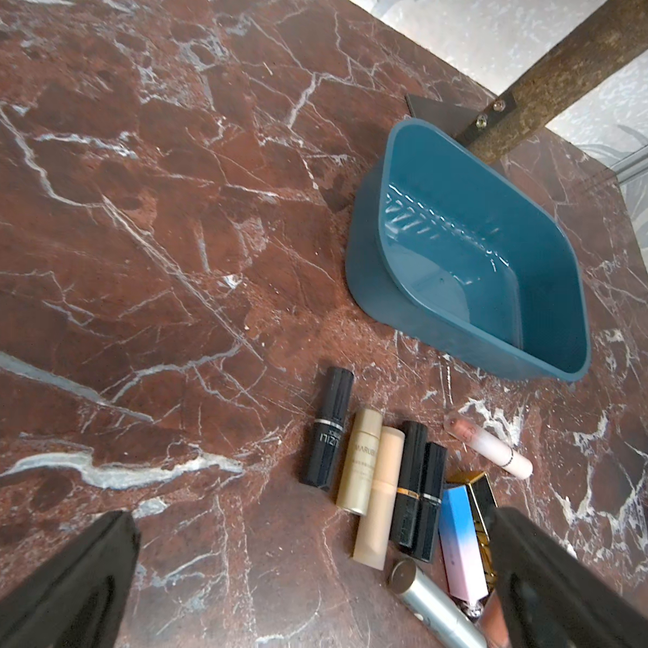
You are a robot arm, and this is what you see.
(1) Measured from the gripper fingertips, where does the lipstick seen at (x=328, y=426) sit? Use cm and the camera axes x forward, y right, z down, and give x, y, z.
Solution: 14.2, 1.2, 1.4
